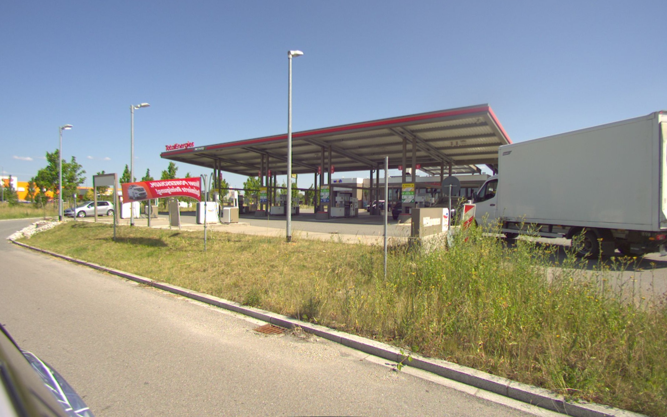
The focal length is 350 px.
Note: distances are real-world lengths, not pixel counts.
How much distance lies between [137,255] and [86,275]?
1910 millimetres

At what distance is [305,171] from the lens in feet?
134

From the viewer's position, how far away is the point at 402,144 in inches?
1016

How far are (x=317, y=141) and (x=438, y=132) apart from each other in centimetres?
877

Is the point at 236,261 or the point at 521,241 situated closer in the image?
the point at 521,241

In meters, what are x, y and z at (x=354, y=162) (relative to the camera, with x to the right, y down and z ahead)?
(2.56, -4.27, 33.92)

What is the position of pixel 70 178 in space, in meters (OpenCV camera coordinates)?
(-27.60, -2.95, 37.07)

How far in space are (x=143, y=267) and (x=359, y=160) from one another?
953 inches

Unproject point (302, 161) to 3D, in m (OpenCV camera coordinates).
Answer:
(-2.64, -4.45, 34.73)

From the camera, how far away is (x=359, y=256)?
6.91 meters

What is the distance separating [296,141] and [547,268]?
22.3m

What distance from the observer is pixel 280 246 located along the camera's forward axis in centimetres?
881

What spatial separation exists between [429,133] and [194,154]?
21903 mm

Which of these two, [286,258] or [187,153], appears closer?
[286,258]

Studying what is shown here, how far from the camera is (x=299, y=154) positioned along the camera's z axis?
31694 millimetres

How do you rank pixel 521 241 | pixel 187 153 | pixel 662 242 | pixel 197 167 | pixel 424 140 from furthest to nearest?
pixel 197 167, pixel 187 153, pixel 424 140, pixel 662 242, pixel 521 241

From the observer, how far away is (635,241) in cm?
787

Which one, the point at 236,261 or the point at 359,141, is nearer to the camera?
the point at 236,261

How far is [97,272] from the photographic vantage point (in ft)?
28.2

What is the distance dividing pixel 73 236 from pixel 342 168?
26.1m

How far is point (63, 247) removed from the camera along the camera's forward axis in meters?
13.3

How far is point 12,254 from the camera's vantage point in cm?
1279

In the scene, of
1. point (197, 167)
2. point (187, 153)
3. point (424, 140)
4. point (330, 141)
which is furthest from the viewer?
point (197, 167)
